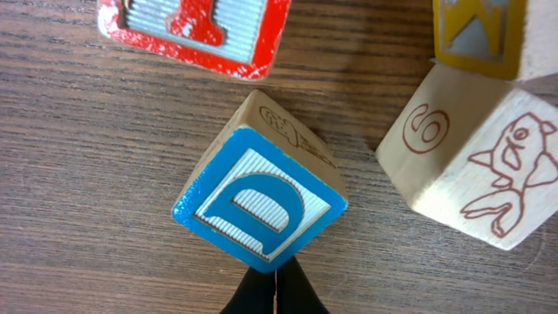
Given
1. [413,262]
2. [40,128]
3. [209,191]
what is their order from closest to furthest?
[209,191] < [40,128] < [413,262]

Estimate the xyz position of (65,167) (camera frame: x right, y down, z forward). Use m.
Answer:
(-0.071, 0.004, 0.094)

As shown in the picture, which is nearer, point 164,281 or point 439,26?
point 439,26

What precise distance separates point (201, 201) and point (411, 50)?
0.066 metres

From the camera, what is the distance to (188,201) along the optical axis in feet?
0.199

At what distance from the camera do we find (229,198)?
6.1 centimetres

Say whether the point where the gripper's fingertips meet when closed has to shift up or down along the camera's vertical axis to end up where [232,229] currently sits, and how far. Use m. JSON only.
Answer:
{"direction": "up", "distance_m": 0.018}

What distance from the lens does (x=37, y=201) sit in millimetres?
101

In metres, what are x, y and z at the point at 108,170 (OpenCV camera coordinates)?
(-0.056, 0.005, 0.094)

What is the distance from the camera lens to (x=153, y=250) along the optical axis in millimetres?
110

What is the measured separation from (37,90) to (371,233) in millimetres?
118

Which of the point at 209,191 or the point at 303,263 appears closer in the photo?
the point at 209,191

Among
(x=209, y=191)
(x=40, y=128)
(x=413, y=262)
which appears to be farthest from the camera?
(x=413, y=262)

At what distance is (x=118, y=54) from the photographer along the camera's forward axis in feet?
0.255

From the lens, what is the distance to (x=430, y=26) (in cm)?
7.2

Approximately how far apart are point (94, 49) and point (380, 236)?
0.360 feet

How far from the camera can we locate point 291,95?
8.2cm

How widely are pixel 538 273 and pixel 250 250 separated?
4.66 inches

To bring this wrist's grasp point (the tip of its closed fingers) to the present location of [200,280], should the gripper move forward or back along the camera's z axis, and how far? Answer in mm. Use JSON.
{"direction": "forward", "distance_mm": 21}

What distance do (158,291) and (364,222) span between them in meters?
0.091

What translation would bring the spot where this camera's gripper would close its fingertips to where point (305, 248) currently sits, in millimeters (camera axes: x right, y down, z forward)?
(11, 0, 12)

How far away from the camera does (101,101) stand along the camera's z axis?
84 millimetres

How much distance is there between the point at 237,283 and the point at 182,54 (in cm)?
9.8

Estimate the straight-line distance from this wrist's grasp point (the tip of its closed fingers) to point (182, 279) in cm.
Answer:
4.7

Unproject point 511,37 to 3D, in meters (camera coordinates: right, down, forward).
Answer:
(0.041, -0.020, 0.048)

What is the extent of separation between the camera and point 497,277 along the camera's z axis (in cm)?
11.1

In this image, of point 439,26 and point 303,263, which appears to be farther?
point 303,263
